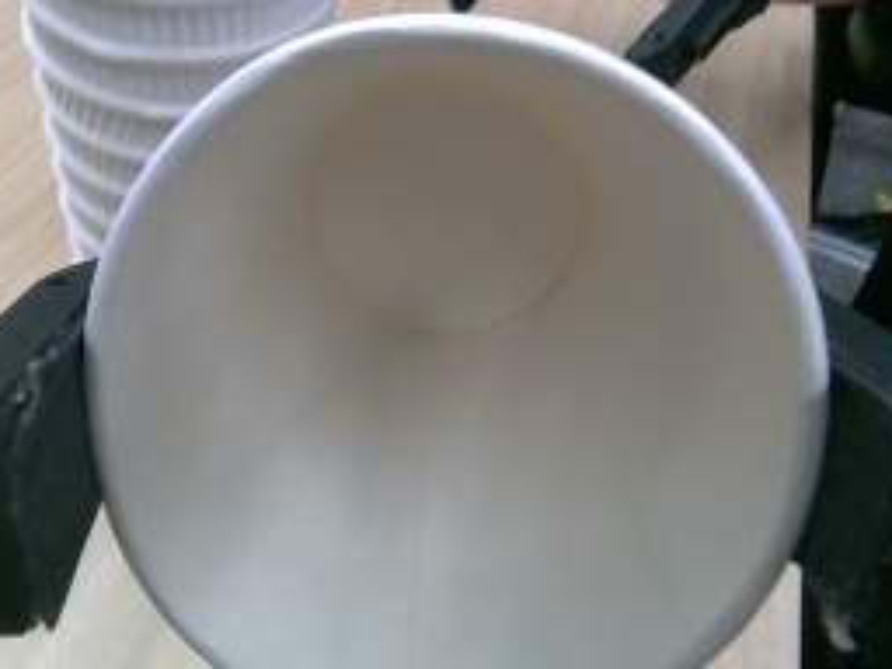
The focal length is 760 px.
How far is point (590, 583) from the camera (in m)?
0.085
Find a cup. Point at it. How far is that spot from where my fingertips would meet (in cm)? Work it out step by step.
Where the fingertips would meet: at (402, 301), depth ≈ 11.4 cm
Cup: at (451, 357), depth ≈ 12.8 cm
Forward = object depth - fingertip depth = 12.8 - 11.4 = 1.4 cm
Right of the fingertips ≈ 0.9 cm
Down from the fingertips ≈ 1.0 cm
Total distance = sqrt(forward^2 + right^2 + down^2) = sqrt(1.4^2 + 0.9^2 + 1.0^2) = 1.9 cm
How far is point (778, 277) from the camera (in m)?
0.067
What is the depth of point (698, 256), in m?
0.080
